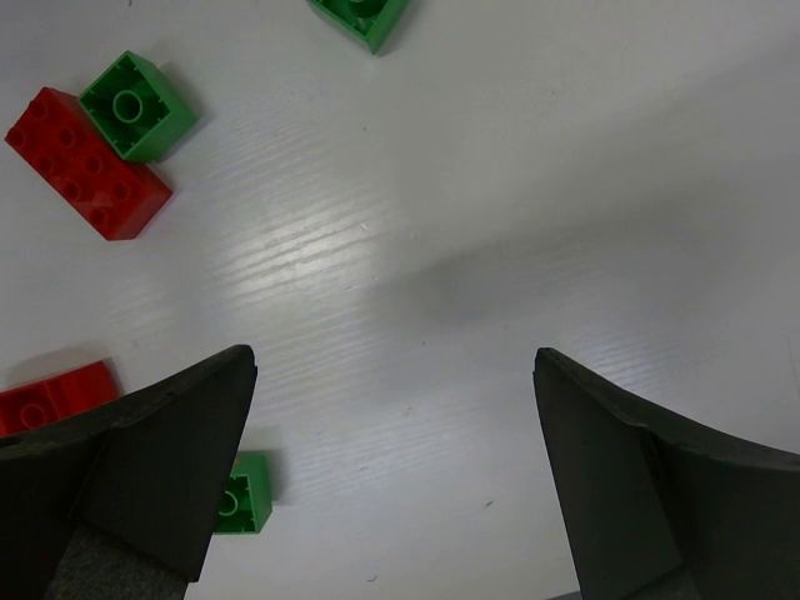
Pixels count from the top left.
The camera is separated from the green brick near <131, 103> by 210 mm.
The estimated width of the red lego near <118, 194> is 30 mm.
From the viewpoint of this photo, the red lego near <118, 194> is 214 mm away.
